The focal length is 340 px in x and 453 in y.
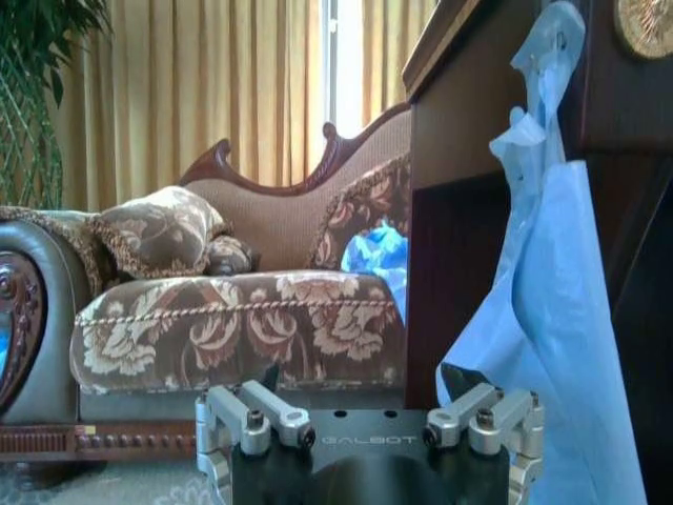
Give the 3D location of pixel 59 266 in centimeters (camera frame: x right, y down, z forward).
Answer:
(-78.2, 1.7, 94.3)

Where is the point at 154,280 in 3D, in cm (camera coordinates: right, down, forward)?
(-54.6, 4.7, 99.8)

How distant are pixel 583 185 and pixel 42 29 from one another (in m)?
2.451

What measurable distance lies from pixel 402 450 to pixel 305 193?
1798mm

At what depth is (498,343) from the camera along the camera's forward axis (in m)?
0.221

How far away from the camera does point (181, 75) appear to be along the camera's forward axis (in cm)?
241.9

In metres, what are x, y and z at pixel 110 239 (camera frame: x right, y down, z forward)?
(-0.691, -0.044, 1.022)

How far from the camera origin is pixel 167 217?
114.5 centimetres

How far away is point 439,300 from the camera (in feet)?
1.814

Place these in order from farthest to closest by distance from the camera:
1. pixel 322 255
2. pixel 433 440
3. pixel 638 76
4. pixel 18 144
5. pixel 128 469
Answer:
pixel 18 144
pixel 322 255
pixel 128 469
pixel 638 76
pixel 433 440

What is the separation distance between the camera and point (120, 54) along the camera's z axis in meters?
2.369

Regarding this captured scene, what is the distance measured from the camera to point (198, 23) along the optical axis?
2.386 meters

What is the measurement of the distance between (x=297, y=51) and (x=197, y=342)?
1938 millimetres

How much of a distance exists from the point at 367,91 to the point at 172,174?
148.9 cm

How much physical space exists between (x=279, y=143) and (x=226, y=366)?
177.4cm

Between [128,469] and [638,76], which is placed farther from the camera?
[128,469]

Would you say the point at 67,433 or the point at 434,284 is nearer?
the point at 434,284

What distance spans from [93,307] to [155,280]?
0.521 feet

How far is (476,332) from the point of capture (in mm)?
238

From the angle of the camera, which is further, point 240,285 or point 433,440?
point 240,285

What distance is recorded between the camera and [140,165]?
2.489 m

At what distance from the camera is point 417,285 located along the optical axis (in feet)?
1.972

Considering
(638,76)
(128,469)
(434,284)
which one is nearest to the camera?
(638,76)
